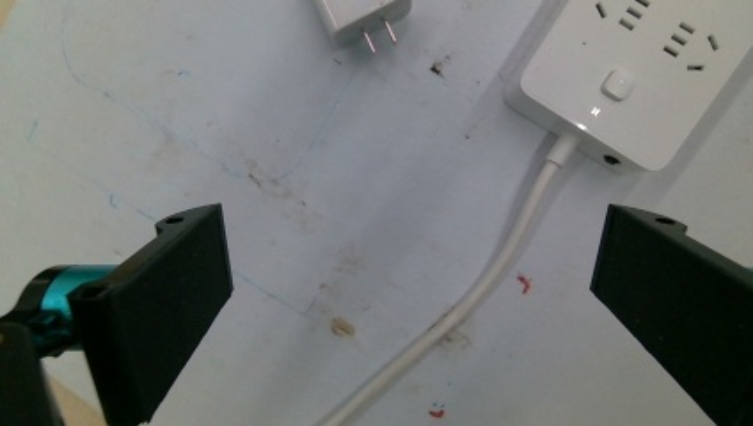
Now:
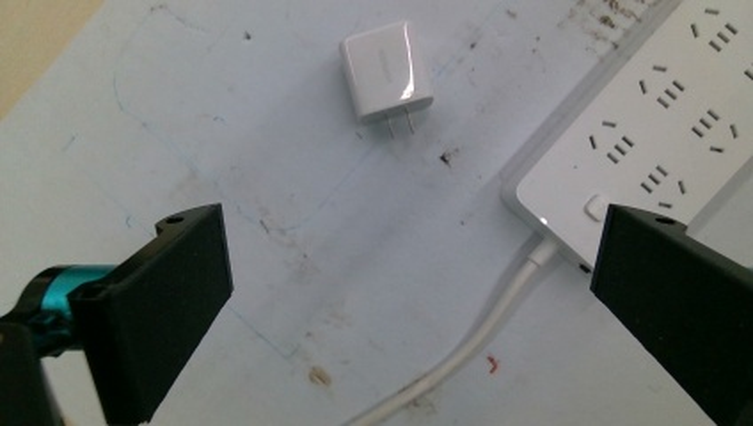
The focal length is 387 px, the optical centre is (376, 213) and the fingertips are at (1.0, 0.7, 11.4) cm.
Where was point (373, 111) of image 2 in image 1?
[346, 24]
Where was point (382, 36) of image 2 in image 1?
out of view
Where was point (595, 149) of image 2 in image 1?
[605, 18]
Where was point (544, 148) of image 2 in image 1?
[545, 31]
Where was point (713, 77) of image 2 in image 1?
out of view
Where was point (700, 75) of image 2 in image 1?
out of view
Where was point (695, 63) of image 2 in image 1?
out of view
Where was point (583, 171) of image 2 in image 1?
[594, 46]
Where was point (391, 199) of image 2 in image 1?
[385, 125]
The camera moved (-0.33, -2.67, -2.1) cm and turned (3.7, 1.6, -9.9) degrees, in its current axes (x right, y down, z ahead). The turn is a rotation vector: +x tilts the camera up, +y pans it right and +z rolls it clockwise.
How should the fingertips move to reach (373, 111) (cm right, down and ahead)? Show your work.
Match in image 1: (346, 24)
Lens distortion: small
Corrected for the turn = (346, 24) rotated by (-3.7, -1.6, 9.9) degrees = (366, 51)
Parallax in y = 51 - 111 = -60 px
Pixels from centre = 51 - 213 = -162 px
Depth = (focal length · move down - pixels from centre · move ahead) / parallax = (387 · (-2.67) - (-162) · (-2.1)) / (-60) = (-1033.29 - 340.2) / (-60) = -1373.49 / (-60) = 22.9 cm
Right of the camera = (x - centre x) · depth / focal length = (373 - 376) · 22.9 / 387 = -0.2 cm
Down from the camera = (y - centre y) · depth / focal length = (111 - 213) · 22.9 / 387 = -6.0 cm
From the fingertips = (right, down, depth) - fingertips = (-0.2, -6.0, 22.9) - (1.0, 0.7, 11.4) = (-1.2, -6.7, 11.5) cm
Would closing now pinch that exact spot? no
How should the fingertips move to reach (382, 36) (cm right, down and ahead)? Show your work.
Match in image 1: out of view, so can't triangulate
Depth ≈ 22.5 cm
Right of the camera = (x - centre x) · depth / focal length = (382 - 376) · 22.5 / 387 = 0.3 cm
Down from the camera = (y - centre y) · depth / focal length = (36 - 213) · 22.5 / 387 = -10.3 cm
From the fingertips = (right, down, depth) - fingertips = (0.3, -10.3, 22.5) - (1.0, 0.7, 11.4) = (-0.7, -11.0, 11.1) cm
Would closing now pinch that exact spot? no
